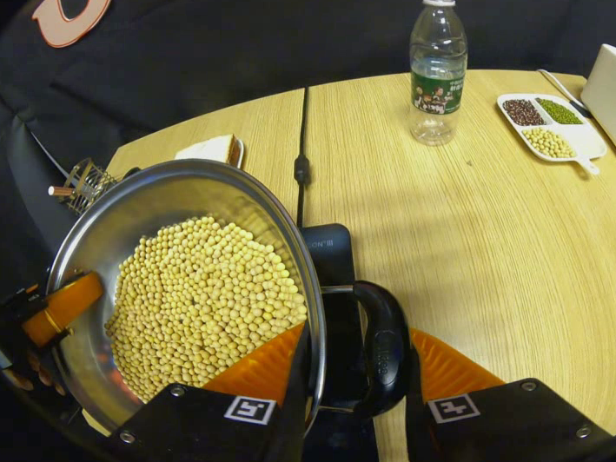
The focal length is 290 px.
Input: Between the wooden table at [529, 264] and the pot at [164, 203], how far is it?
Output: 13.9 in
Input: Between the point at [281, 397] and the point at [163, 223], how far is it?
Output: 8.6 in
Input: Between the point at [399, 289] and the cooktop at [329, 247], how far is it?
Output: 3.2 in
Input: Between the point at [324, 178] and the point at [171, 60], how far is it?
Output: 17.2 in
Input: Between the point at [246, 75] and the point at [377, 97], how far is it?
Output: 10.9 in
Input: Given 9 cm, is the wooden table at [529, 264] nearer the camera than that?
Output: no
